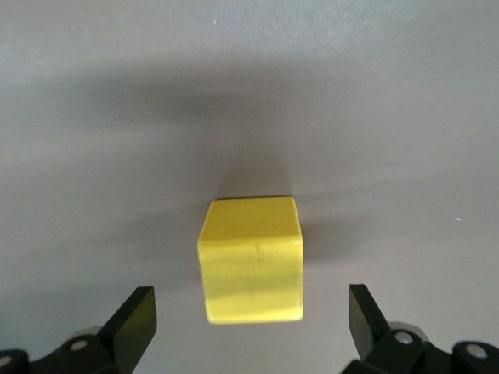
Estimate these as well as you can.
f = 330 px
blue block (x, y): Not in view.
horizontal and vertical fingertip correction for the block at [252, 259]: Right: 0 centimeters, then up: 2 centimeters.
